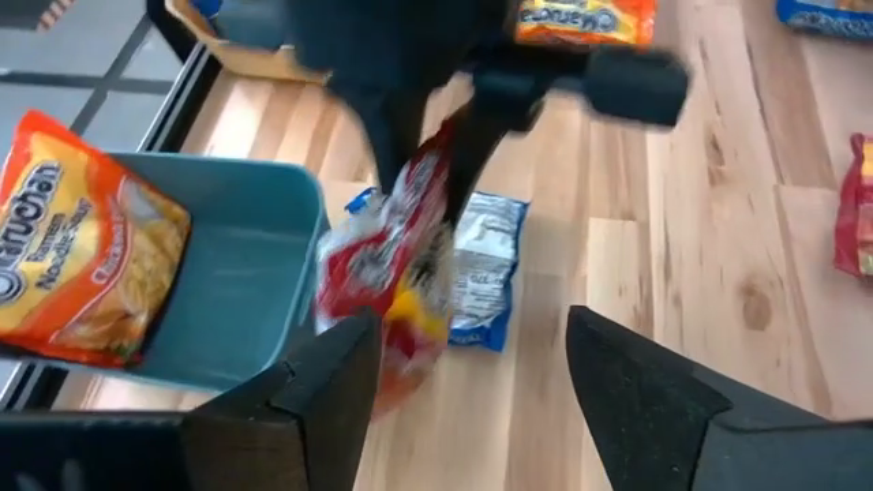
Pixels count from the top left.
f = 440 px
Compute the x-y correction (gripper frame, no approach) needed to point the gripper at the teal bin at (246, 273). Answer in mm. 159 mm to the left, then 77 mm down
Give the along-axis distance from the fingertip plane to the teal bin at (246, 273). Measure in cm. approximately 21 cm
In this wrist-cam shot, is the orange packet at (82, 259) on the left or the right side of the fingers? left
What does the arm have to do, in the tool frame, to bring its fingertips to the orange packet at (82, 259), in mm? 239 mm to the left, then 46 mm down, then 162 mm forward
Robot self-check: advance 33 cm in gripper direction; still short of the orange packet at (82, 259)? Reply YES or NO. NO
